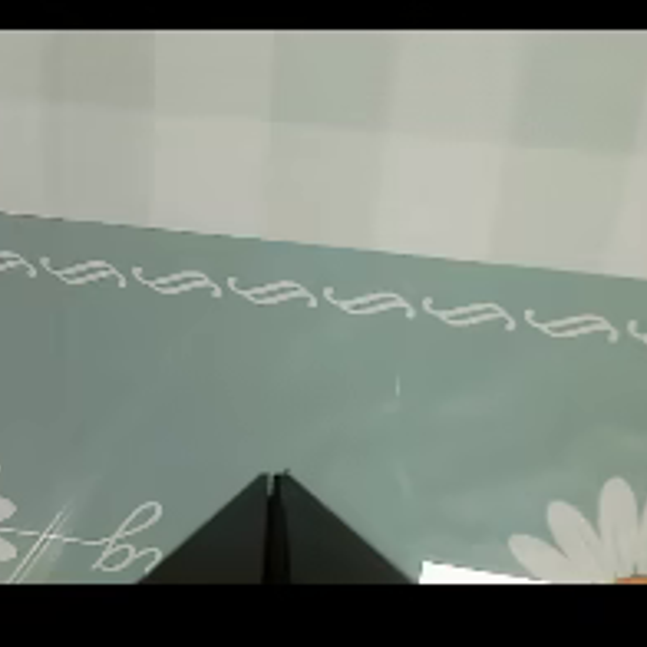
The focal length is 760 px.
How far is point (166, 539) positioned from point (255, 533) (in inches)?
7.54

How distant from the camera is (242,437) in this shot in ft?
1.029

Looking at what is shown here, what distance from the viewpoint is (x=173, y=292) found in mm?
299

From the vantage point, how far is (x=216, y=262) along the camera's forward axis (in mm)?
295

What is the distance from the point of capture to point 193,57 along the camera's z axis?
0.273 metres

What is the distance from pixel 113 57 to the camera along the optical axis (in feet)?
0.900

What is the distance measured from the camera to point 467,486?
0.313 m

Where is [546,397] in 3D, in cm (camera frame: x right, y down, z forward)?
(8.7, 2.9, 30.3)

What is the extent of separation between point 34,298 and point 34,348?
0.022 meters

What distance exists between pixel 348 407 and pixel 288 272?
6.0cm

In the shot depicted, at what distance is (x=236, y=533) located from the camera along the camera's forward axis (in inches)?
5.97

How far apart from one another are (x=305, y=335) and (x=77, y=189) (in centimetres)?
10.5

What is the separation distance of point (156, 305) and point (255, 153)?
0.072 m

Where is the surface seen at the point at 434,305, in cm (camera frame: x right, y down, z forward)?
(4.2, -0.7, 29.6)

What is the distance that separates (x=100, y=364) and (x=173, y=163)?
0.292ft

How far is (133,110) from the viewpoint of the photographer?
0.280 meters

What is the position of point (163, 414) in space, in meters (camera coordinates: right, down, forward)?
(-0.067, 0.038, 0.314)

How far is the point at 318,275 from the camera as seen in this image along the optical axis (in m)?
0.294
